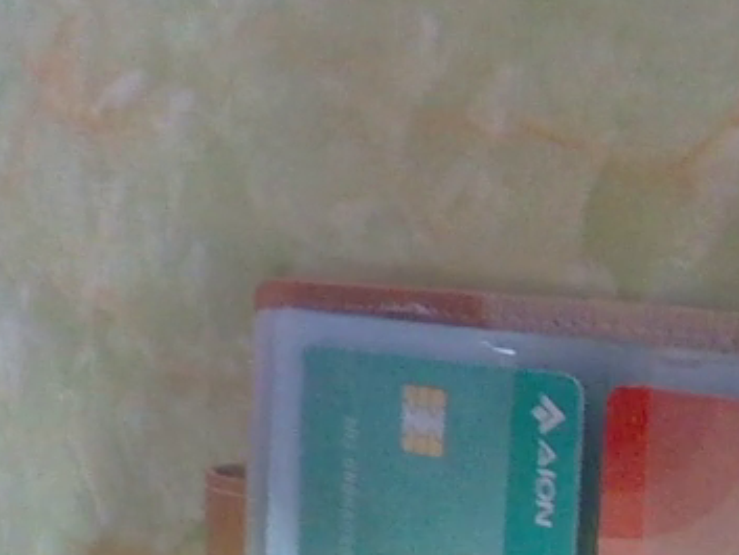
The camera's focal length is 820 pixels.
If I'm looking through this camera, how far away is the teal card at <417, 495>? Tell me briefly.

The depth is 13 cm.

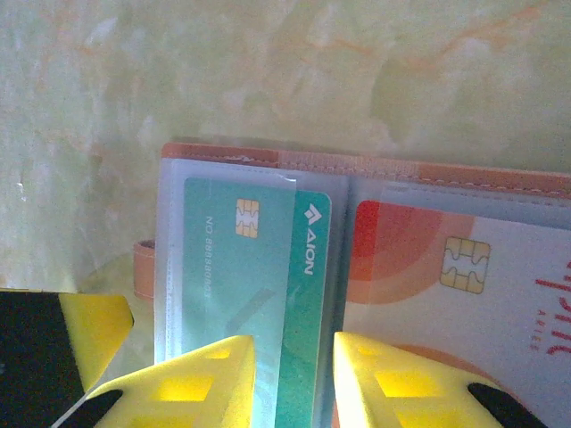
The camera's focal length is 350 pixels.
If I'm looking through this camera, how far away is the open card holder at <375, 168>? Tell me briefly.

The depth is 9 cm.

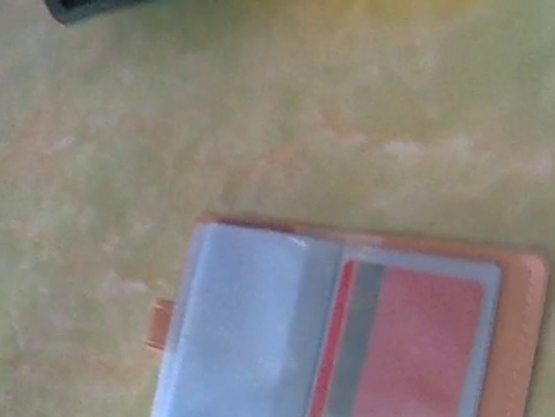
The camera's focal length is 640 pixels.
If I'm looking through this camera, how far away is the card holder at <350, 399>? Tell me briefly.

The depth is 22 cm.

